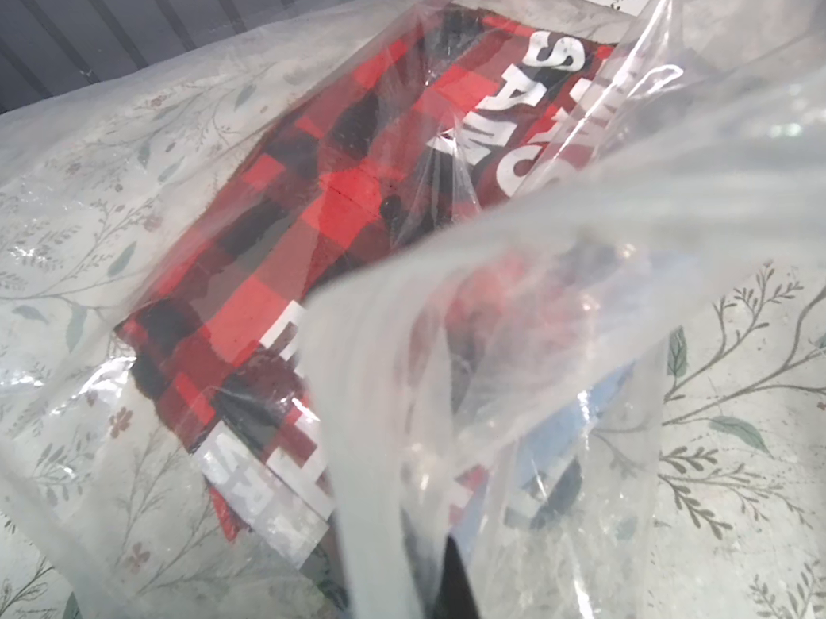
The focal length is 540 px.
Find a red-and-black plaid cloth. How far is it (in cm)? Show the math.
Position in the image: (204, 327)
Edge pixels: (178, 436), (496, 15)
Apparent span = √((496 − 178)² + (436 − 15)²) = 528 px
Actual span ≈ 25.7 cm
Distance from the camera = focal length × actual span ÷ apparent span = 540 × 25.7 ÷ 528 = 26.3 cm
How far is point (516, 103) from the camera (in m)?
0.266
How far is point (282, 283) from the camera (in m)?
0.248
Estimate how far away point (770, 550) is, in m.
0.225
